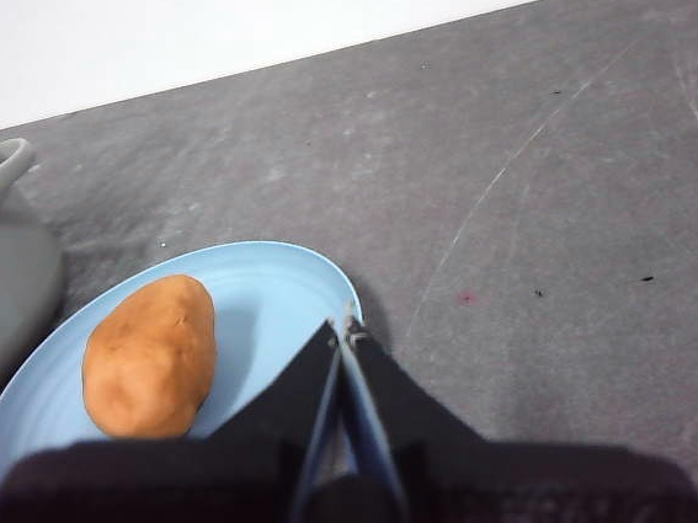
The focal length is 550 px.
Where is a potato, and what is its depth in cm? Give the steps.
Pixel: (148, 369)
Edge pixels: (84, 356), (214, 356)
Size in the image = 214 - 84 = 130 px
Physical size ≈ 5.9 cm
Depth = focal length × physical size / size in the image = 550 × 5.9 / 130 = 25.0 cm
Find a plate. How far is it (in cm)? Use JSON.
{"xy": [276, 289], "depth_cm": 34.4}
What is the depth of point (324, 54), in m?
0.75
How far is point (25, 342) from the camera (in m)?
0.34
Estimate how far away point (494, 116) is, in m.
0.47
